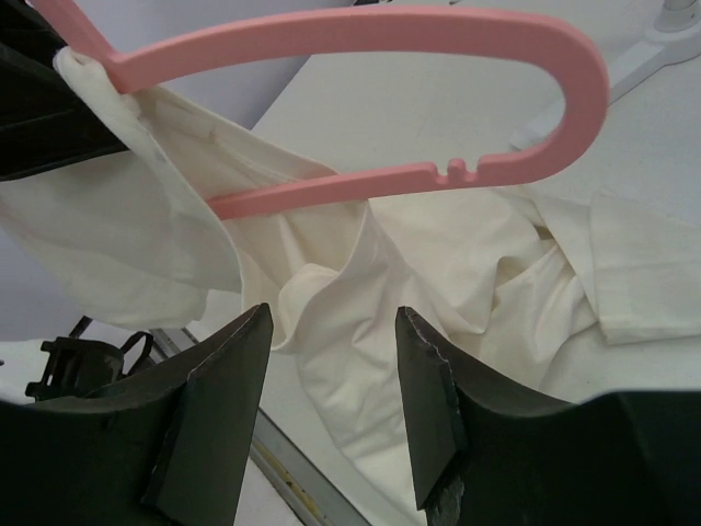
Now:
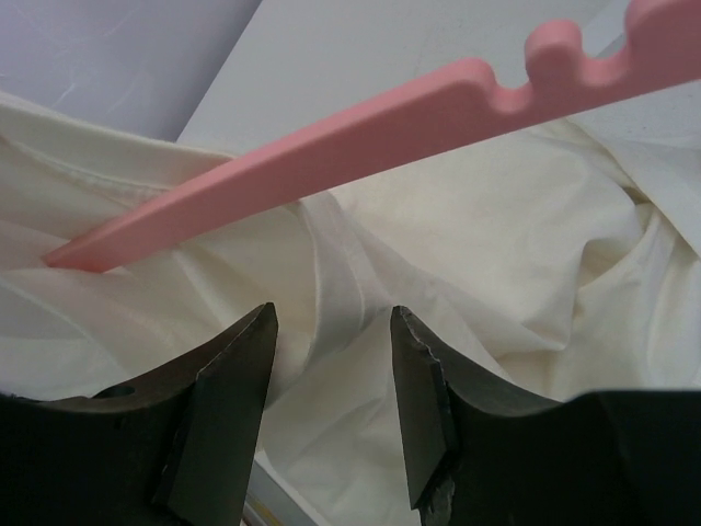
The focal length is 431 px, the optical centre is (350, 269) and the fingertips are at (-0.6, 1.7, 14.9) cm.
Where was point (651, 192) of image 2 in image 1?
[554, 230]
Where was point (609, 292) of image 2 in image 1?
[515, 290]
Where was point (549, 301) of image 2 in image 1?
[473, 295]
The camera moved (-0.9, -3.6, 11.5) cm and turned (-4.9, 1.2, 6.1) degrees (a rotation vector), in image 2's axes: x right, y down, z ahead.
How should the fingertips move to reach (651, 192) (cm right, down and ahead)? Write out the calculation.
Match in image 1: (554, 230)
Lens distortion: small
With the camera's turn undone = (554, 230) rotated by (4.9, -1.2, -6.1) degrees = (538, 172)
Disparity in x = 538 - 651 = -113 px
Pixels from centre = 538 - 350 = 188 px
Depth = (focal length × move right - pixels from centre × move ahead) / disparity = (431 × (-0.9) - 188 × 11.5) / (-113) = (-387.9 - 2162) / (-113) = -2549.9 / (-113) = 22.6 cm
Right of the camera ≈ 16.0 cm
Down from the camera ≈ -4.1 cm
Offset = (right, down, depth) - fingertips = (16.0, -4.1, 22.6) - (-0.6, 1.7, 14.9) = (16.6, -5.8, 7.7) cm
Between the fingers? no
